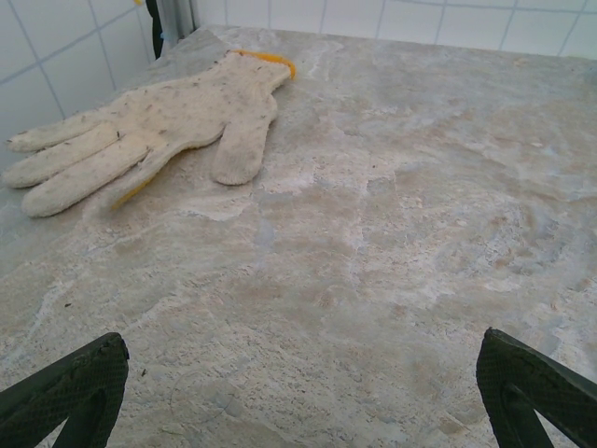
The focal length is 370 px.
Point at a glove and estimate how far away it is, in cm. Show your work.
Location: (160, 120)
Endpoints: (22, 201), (275, 102)
Apparent size = √((275 - 22)² + (201 - 102)²) = 272 px
Real size ≈ 18.3 cm
Distance = focal length × real size / apparent size = 370 × 18.3 / 272 = 24.9 cm
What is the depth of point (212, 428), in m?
0.130
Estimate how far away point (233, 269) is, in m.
0.183
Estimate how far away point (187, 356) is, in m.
0.150
